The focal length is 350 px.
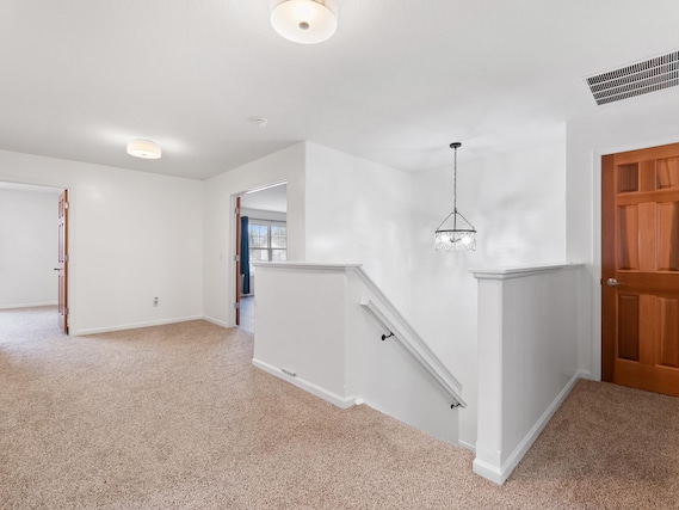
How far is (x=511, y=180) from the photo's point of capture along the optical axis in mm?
4360

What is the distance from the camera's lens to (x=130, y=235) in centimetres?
527

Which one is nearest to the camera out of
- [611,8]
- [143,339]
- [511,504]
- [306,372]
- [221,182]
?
[511,504]

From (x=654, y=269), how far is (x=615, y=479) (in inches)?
75.7

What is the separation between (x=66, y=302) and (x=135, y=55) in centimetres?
400

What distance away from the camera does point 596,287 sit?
3111 mm

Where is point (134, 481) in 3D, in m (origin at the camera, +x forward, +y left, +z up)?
(1.74, 1.02, -1.13)

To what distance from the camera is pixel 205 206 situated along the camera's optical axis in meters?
5.94

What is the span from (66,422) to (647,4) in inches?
167

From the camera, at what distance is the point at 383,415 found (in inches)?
95.2

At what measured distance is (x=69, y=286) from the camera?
477 cm

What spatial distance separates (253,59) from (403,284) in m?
3.78

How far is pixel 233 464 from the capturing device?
1.88 m

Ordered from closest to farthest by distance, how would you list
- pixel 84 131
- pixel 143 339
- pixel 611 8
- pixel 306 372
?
pixel 611 8 → pixel 306 372 → pixel 84 131 → pixel 143 339

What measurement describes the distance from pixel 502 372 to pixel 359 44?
206 cm

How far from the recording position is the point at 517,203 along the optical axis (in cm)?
431

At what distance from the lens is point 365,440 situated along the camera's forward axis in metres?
2.09

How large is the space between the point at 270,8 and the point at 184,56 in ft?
2.76

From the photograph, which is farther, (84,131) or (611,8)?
(84,131)

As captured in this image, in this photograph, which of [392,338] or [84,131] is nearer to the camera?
[392,338]

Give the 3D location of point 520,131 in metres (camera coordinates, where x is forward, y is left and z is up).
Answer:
(3.62, -1.90, 1.29)

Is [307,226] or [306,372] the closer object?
[306,372]

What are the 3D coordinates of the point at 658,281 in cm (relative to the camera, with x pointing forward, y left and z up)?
(280, -260, -21)
